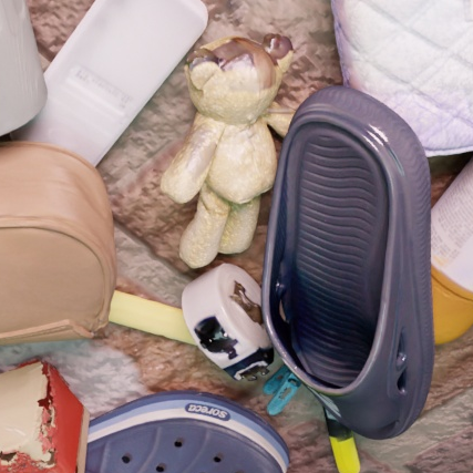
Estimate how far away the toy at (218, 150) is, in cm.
59.1
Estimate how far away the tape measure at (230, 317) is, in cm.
66.4
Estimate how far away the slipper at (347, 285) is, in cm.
60.0
